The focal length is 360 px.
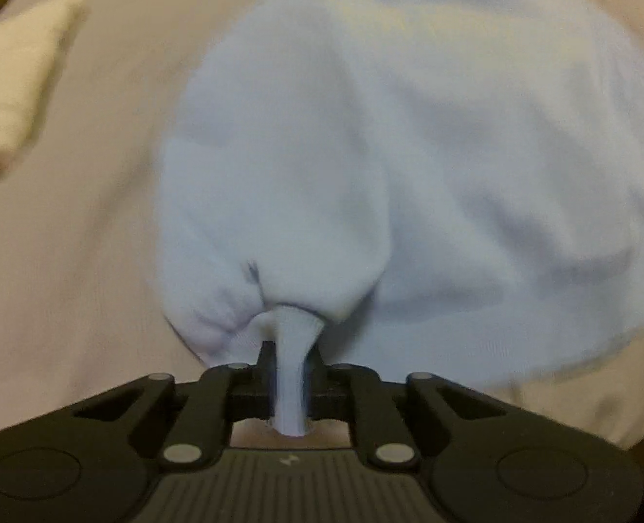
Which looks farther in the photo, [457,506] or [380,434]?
[380,434]

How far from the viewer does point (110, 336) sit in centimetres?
20.0

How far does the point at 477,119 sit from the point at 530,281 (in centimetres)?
11.4

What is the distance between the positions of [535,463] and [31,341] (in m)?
0.29

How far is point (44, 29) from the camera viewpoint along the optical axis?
272mm

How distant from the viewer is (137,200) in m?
0.23

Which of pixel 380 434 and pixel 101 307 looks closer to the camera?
pixel 380 434

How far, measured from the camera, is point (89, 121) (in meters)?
0.26

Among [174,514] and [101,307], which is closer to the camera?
[174,514]

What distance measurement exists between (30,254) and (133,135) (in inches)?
5.02

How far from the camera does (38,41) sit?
0.27 meters

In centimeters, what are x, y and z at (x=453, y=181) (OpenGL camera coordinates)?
(8.3, 5.0, -21.5)

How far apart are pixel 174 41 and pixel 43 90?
15.7cm

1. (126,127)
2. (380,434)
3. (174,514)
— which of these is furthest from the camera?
(126,127)

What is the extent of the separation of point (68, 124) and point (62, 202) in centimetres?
9.4

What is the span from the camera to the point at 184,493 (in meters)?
0.05

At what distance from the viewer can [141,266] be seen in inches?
8.37

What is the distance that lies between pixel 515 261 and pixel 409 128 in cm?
10.8

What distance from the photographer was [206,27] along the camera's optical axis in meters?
0.29

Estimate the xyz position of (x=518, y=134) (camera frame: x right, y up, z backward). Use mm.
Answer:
(141, 90, -222)

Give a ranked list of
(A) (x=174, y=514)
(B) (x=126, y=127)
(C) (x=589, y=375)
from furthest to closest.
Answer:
(B) (x=126, y=127)
(C) (x=589, y=375)
(A) (x=174, y=514)

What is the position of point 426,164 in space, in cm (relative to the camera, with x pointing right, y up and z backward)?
(6.7, 6.1, -21.8)

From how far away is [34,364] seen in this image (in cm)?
19.4
